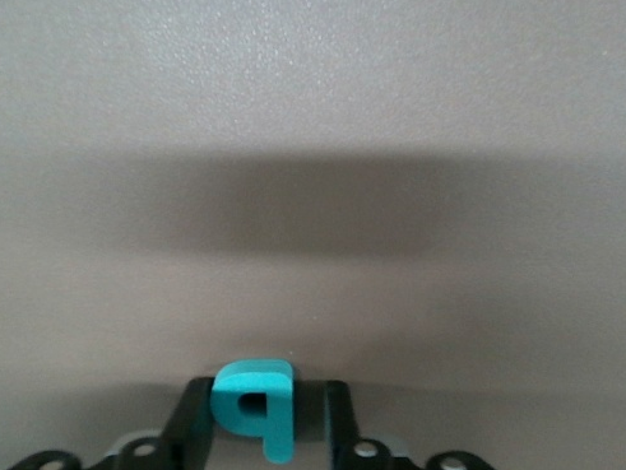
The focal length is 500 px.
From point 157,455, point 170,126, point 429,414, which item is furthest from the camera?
point 429,414

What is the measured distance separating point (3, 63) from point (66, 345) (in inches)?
3.47

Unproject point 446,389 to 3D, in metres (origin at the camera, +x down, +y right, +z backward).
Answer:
(0.049, 0.043, -0.161)

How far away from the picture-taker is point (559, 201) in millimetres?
146

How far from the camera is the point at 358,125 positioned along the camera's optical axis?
0.141m

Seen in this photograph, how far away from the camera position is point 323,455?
0.168 meters

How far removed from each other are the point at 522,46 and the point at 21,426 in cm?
19.7

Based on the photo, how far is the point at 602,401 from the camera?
0.528 feet

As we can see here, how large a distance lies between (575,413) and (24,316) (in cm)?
17.9

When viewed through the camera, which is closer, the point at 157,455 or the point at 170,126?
the point at 157,455

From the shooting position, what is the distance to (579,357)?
157 mm

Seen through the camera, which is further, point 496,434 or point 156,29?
point 496,434

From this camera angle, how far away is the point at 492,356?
0.157 metres

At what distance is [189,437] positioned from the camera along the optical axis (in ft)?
0.426

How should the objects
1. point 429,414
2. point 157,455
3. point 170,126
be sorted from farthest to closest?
1. point 429,414
2. point 170,126
3. point 157,455

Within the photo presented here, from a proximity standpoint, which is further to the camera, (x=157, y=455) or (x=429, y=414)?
(x=429, y=414)

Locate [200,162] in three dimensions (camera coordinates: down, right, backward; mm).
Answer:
(-21, -33, -143)

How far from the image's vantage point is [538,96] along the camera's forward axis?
5.50 inches

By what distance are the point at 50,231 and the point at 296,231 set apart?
0.247 ft

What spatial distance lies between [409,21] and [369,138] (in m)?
0.034

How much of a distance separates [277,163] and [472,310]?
2.93 inches

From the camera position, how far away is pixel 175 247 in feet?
0.489

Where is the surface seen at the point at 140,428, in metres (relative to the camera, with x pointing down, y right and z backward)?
(0.065, -0.058, -0.166)
